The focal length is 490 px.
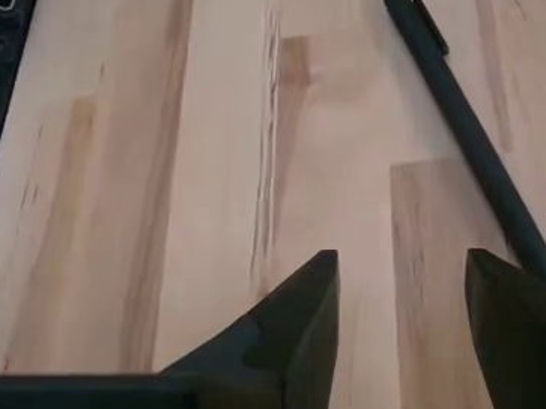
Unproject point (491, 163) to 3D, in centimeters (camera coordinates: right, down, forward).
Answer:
(7.2, -1.4, 15.3)

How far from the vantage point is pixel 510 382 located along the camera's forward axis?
0.08 m

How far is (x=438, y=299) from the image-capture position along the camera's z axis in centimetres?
15.1

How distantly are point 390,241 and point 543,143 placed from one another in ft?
0.20

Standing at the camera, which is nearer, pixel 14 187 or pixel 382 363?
pixel 382 363

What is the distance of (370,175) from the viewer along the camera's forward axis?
173 millimetres

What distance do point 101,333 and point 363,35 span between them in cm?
15.2

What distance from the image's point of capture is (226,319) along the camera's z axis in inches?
7.04

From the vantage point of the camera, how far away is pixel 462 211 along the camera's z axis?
156 millimetres

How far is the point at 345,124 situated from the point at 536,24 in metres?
0.08

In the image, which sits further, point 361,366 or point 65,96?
point 65,96

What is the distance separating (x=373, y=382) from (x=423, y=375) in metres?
0.02

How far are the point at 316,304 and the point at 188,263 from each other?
12.0 cm

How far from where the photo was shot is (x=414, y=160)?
16.8cm

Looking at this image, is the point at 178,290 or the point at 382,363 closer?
the point at 382,363

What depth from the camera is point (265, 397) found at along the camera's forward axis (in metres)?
0.05

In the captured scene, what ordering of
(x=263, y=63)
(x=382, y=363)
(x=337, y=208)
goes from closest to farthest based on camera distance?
(x=382, y=363) → (x=337, y=208) → (x=263, y=63)

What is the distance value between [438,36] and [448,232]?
0.08 m

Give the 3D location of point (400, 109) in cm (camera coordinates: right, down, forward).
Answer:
(4.8, -3.6, 17.7)

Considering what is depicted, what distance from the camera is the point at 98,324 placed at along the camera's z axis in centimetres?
19.9

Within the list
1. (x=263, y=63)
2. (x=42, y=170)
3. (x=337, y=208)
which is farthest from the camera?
(x=42, y=170)

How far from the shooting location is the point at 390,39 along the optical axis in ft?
0.61

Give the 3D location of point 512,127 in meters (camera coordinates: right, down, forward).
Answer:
(0.083, -0.027, 0.157)
